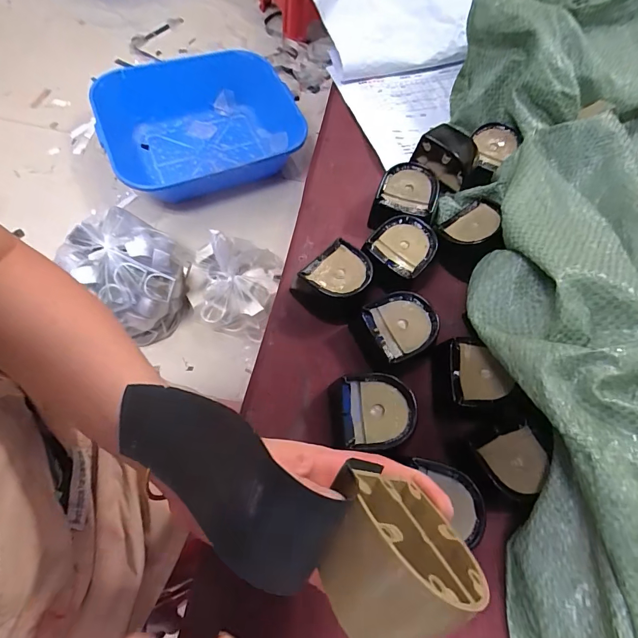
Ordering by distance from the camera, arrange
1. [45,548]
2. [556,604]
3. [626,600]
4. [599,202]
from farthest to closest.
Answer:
[599,202], [45,548], [556,604], [626,600]

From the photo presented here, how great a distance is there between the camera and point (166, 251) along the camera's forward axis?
0.946 meters

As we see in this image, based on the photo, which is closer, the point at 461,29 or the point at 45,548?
the point at 45,548

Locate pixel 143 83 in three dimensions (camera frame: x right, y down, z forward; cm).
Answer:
(-59.1, -79.4, 132.0)

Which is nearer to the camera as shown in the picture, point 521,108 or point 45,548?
point 45,548

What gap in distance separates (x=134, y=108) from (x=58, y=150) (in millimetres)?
290

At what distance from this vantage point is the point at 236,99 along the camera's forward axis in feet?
4.383

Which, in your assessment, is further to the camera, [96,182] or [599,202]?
[96,182]

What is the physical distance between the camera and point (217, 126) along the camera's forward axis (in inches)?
54.00

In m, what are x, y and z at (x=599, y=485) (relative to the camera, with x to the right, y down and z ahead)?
(0.150, 0.089, 0.210)

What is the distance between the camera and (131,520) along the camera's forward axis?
347 millimetres

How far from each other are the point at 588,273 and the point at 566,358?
6.4 cm

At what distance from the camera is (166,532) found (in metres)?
0.363

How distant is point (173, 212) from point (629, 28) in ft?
3.765

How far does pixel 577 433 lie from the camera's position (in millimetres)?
216

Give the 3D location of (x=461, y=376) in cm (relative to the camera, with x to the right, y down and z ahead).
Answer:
(11.5, 4.7, 31.6)

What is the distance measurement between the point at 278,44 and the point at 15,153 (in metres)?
1.012

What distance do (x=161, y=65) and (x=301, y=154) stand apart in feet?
1.966

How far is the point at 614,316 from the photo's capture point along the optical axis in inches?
10.16

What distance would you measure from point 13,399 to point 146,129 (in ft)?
4.116

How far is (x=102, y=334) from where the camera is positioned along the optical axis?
259 millimetres

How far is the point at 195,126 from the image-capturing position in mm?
1360

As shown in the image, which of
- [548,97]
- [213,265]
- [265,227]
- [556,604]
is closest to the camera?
[556,604]
